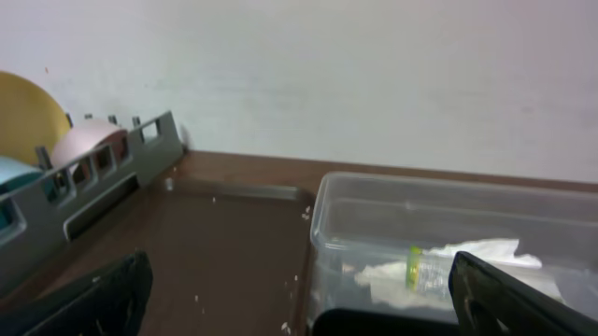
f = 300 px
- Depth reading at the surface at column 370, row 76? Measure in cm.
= 54.8
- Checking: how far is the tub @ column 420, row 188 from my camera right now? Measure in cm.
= 33.9
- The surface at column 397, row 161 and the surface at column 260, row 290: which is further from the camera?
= surface at column 397, row 161
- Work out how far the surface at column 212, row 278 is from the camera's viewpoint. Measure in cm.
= 33.7
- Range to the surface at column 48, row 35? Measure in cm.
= 63.1
